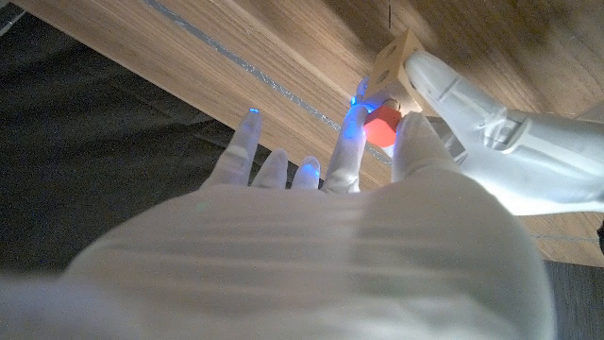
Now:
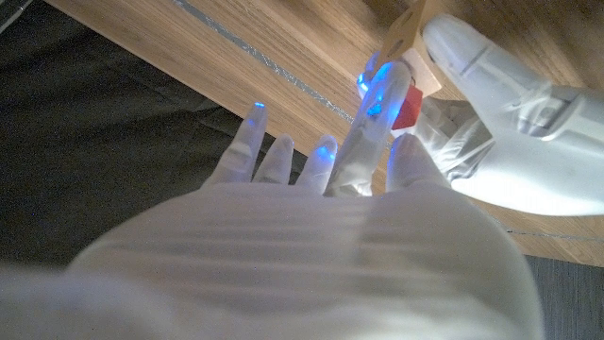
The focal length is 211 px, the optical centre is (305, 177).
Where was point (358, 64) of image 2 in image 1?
[351, 82]
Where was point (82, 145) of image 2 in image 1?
[72, 160]
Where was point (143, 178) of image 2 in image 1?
[136, 192]
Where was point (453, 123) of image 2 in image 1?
[441, 137]
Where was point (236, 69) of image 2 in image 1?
[233, 85]
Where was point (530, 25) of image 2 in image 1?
[499, 53]
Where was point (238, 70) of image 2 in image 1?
[235, 85]
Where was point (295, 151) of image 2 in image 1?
[290, 163]
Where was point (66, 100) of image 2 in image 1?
[56, 114]
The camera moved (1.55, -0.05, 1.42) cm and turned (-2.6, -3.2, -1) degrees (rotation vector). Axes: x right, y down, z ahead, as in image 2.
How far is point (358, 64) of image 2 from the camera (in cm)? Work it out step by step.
In image 1: (351, 82)
Lens distortion: small, but non-square pixels can throw off triangulation
Estimated depth: about 27.2 cm
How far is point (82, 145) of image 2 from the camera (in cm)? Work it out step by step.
In image 1: (72, 160)
Lens distortion: small
With the camera's turn undone = (72, 160) rotated by (2.6, 3.2, 1) degrees = (96, 148)
Disparity in x = 96 - 82 = 14 px
Pixels from centre = 96 - 305 = -209 px
Depth = (focal length * move right - pixels from centre * move ahead) / disparity = (211 * 1.55 - (-209) * 1.42) / 14 = (327.05 - (-296.78)) / 14 = 623.83 / 14 = 44.6 cm
